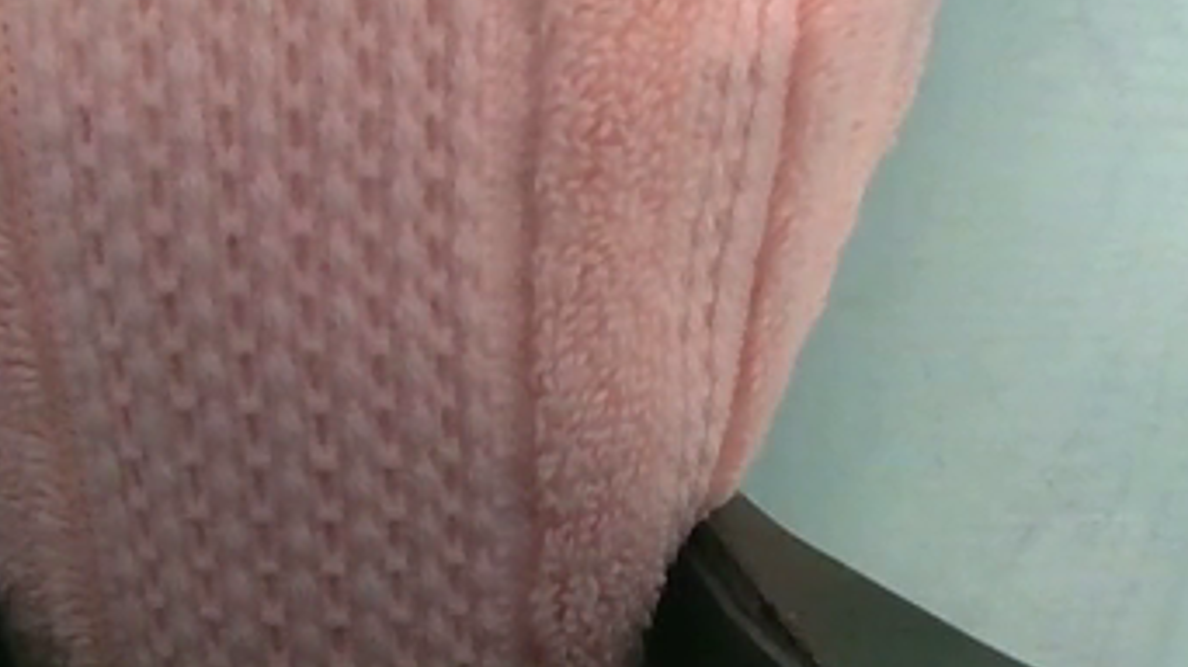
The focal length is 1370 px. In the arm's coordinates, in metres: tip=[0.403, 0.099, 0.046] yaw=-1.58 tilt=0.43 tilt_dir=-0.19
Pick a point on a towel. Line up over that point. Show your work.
Towel: pixel (345, 99)
Going straight down, the gripper lands at: (360, 443)
Gap right in the picture ≈ -0.003 m
Gap up in the picture ≈ 0.056 m
Picture right, in the arm's axes = (cos(yaw), sin(yaw)) = (cos(-1.58), sin(-1.58)) = (-0.009, -1.000)
Picture up, in the arm's axes = (-sin(yaw), cos(yaw)) = (1.000, -0.009)
Move = gap right * picture right + gap up * picture up = -0.003 * (-0.009, -1.000) + 0.056 * (1.000, -0.009) = (0.056, 0.002) m
Target = tip + move = (0.403, 0.099) + (0.056, 0.002) = (0.459, 0.101) m
Length of the move = sqrt(0.056^2 + 0.002^2) = 0.056 m
Lined up before moving (within 0.02 m)? 0.056 >= 0.02, so no
